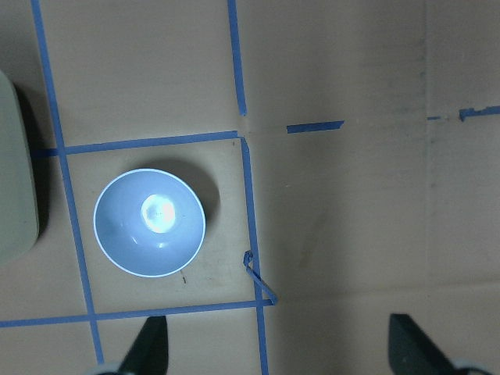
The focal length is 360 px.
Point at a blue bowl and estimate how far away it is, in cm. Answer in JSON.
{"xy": [158, 212], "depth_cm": 49.0}
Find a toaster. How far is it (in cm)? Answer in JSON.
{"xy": [16, 173], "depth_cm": 45.4}
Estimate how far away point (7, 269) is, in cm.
50.8
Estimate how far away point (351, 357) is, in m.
0.53
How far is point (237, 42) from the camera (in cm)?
45.1
